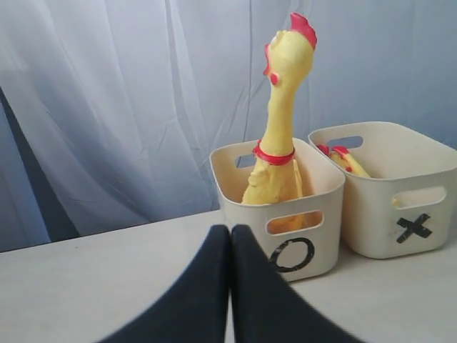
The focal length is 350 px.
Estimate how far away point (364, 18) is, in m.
0.784
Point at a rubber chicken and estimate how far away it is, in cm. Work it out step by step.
Position in the image: (275, 182)
Edges: (272, 202), (300, 15)
Size in the image = √((300 − 272)² + (202 − 15)²) = 189 px
Actual size ≈ 23.2 cm
Distance from the camera = focal length × actual size ÷ size in the image = 350 × 23.2 ÷ 189 = 43.0 cm
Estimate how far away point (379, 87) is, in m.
0.855
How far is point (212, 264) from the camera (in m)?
0.088
